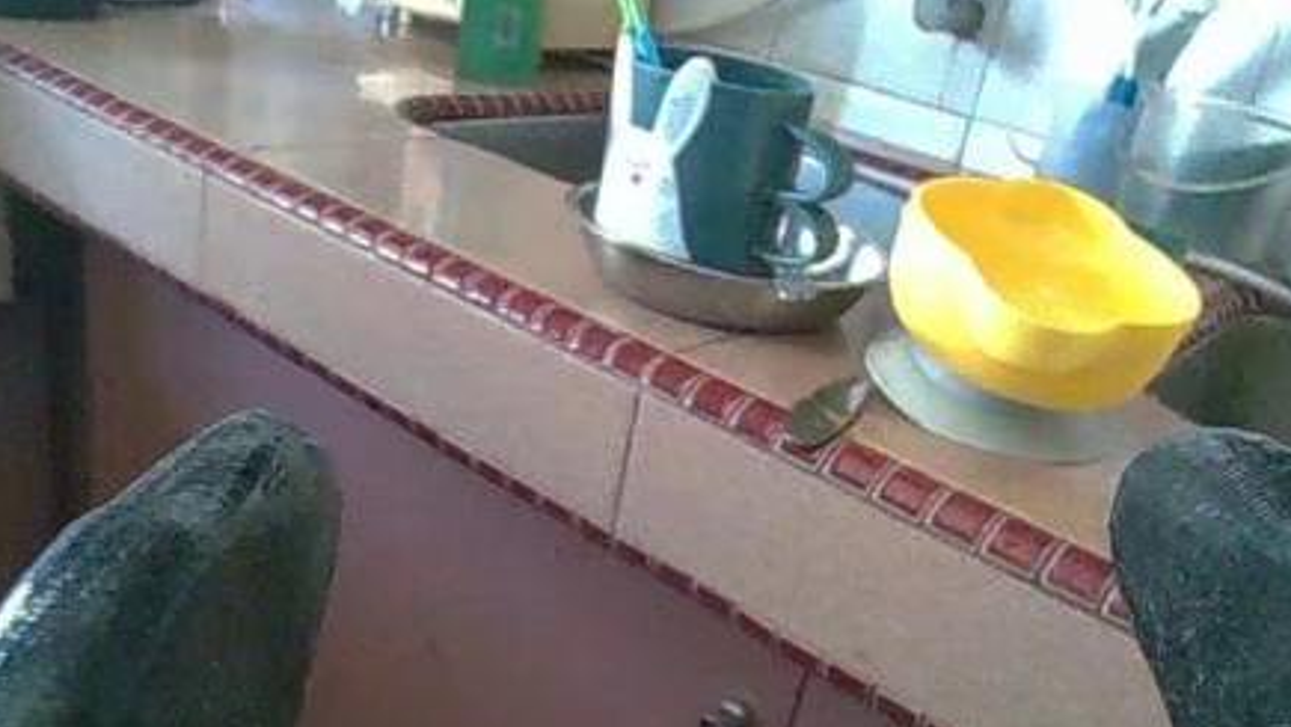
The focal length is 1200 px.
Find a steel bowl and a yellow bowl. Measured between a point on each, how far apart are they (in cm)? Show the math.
Steel bowl: at (799, 304), depth ≈ 45.7 cm
Yellow bowl: at (1075, 283), depth ≈ 45.2 cm
Difference across the image ≈ 10.4 cm
Depth difference = 45.7 - 45.2 = 0.5 cm
Total distance = sqrt(difference across the image^2 + depth difference^2) = sqrt(10.4^2 + 0.5^2) = 10.4 cm
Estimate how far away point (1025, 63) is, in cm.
87.2
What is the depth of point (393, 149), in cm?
64.1
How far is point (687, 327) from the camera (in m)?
0.467
